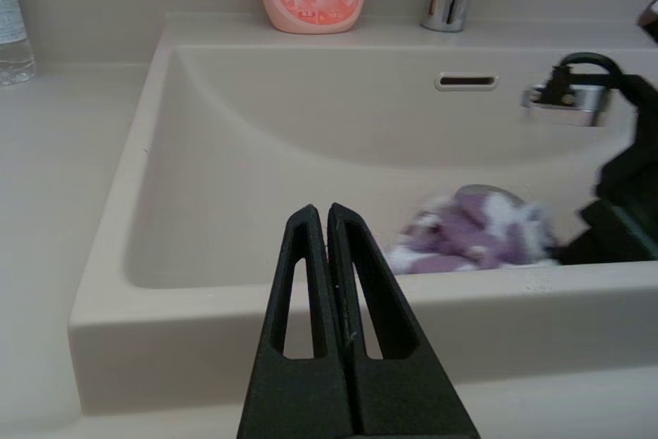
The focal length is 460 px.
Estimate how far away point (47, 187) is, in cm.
34.3
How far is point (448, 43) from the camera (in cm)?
46.8
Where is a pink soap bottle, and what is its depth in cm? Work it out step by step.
Pixel: (311, 7)
Endpoints: (266, 8), (361, 8)
Apparent size = 361 - 266 = 95 px
Real size ≈ 9.9 cm
Distance = focal length × real size / apparent size = 460 × 9.9 / 95 = 47.9 cm
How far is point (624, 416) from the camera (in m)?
0.210
